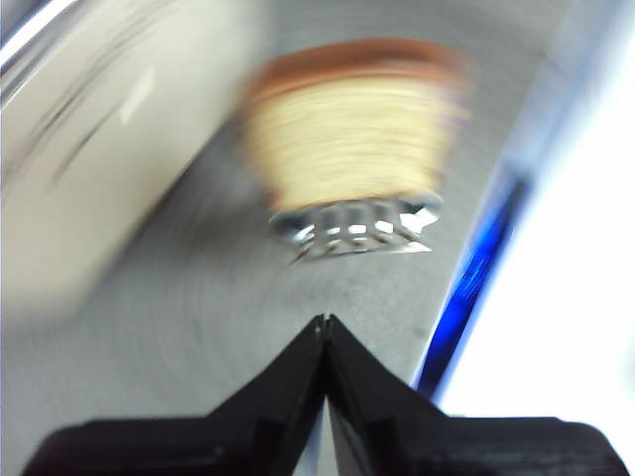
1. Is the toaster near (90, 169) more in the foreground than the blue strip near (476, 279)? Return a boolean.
True
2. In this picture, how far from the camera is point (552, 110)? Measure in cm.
33.0 cm.
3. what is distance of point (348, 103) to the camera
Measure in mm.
258 mm.
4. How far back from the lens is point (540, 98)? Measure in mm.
332 mm.
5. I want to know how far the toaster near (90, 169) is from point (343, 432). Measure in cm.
19.7 cm.
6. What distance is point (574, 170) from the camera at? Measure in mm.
325 mm.
